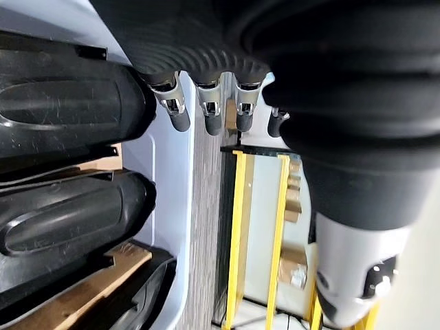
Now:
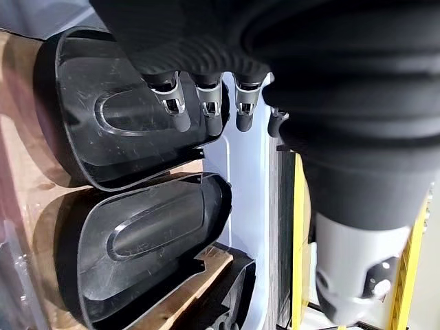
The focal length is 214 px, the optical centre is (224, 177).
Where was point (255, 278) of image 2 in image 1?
[175, 274]
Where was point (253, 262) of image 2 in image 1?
[174, 259]
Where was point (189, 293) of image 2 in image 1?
[96, 293]
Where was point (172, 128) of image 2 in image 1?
[84, 124]
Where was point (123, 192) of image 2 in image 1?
[15, 186]
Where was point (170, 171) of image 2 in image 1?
[80, 167]
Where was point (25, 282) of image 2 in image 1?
out of view
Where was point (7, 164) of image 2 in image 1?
out of view
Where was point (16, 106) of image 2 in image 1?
out of view
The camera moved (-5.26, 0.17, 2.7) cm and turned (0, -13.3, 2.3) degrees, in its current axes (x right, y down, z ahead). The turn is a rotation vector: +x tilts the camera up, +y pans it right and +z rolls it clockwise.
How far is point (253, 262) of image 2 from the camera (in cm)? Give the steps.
In image 1: (174, 259)
Lens distortion: small
Corrected for the turn = (174, 259) rotated by (0, 13.3, -2.3) degrees = (228, 258)
Parallax in x = 228 − 253 = -25 px
Pixels from centre = 228 − 224 = 4 px
Depth = (focal length × move right − pixels from centre × move ahead) / parallax = (214 × (-5.26) − 4 × 2.7) / (-25) = (-1125.64 − 10.8) / (-25) = -1136.44 / (-25) = 45.5 cm
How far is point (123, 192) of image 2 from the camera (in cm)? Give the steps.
In image 1: (15, 186)
Lens distortion: small
Corrected for the turn = (15, 186) rotated by (0, 13.3, -2.3) degrees = (96, 191)
Parallax in x = 96 − 123 = -27 px
Pixels from centre = 96 − 224 = -128 px
Depth = (focal length × move right − pixels from centre × move ahead) / parallax = (214 × (-5.26) − (-128) × 2.7) / (-27) = (-1125.64 − (-345.6)) / (-27) = -780.04 / (-27) = 28.9 cm
